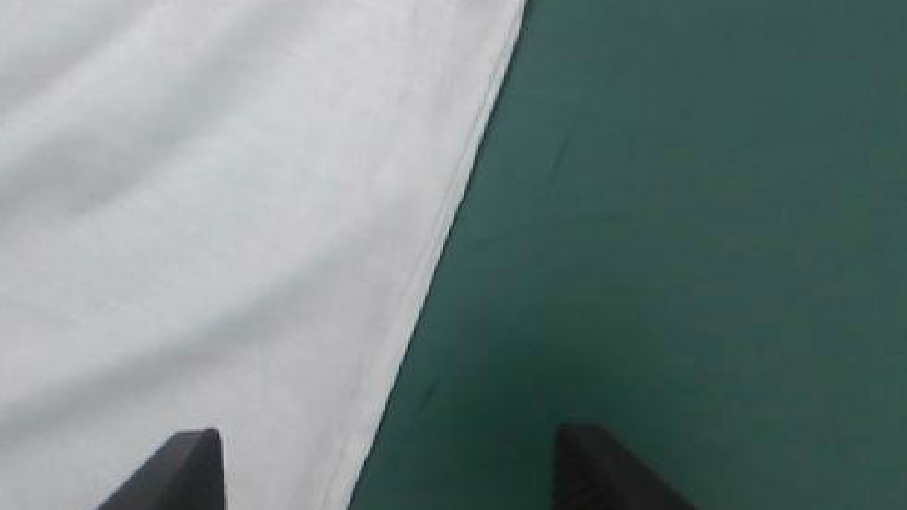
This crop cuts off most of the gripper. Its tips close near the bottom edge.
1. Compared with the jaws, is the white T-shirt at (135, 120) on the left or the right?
left
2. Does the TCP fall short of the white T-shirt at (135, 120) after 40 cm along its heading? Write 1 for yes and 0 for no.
0
